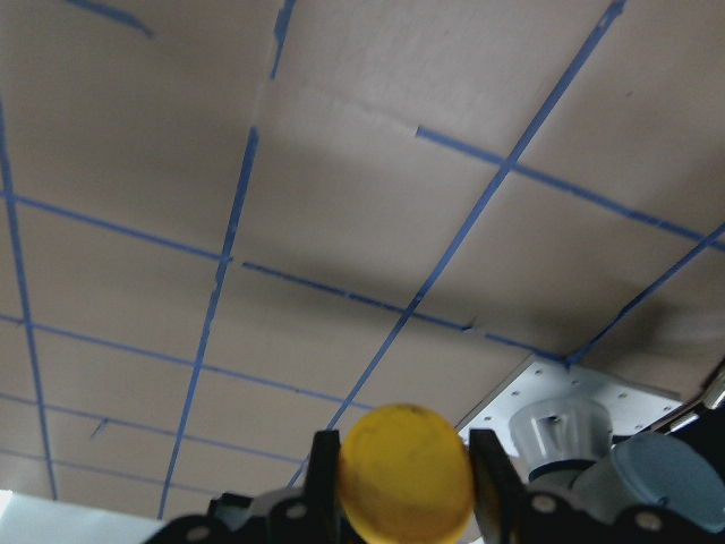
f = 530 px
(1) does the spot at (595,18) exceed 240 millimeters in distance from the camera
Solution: yes
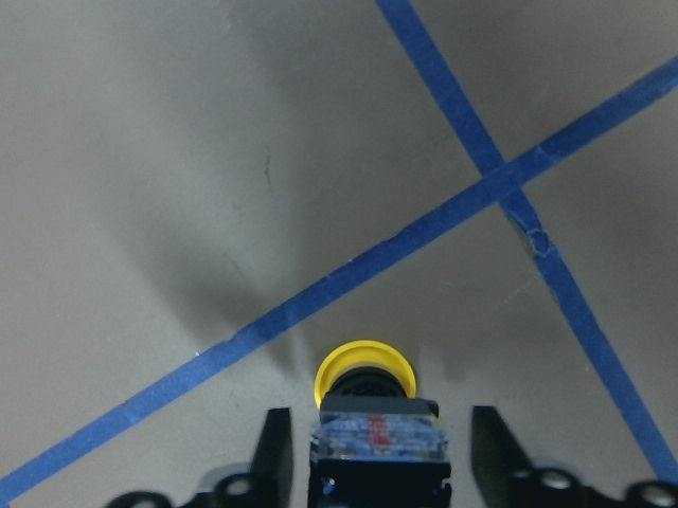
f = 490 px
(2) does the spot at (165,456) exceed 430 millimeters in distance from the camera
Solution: no
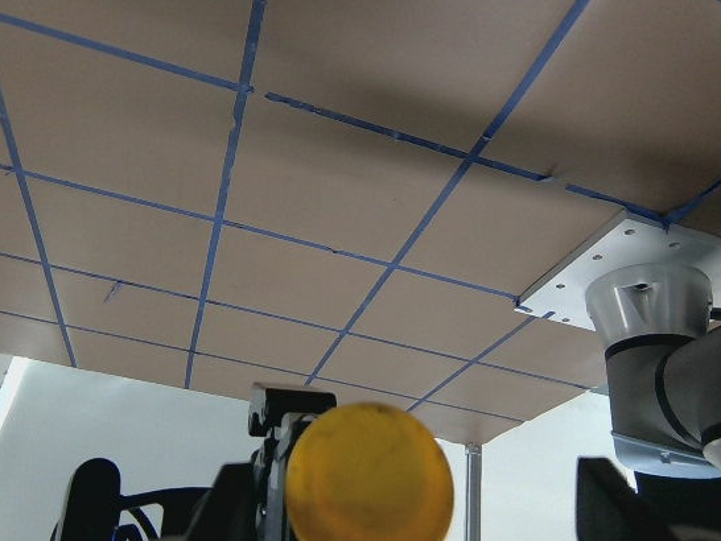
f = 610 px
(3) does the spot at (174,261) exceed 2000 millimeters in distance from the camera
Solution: no
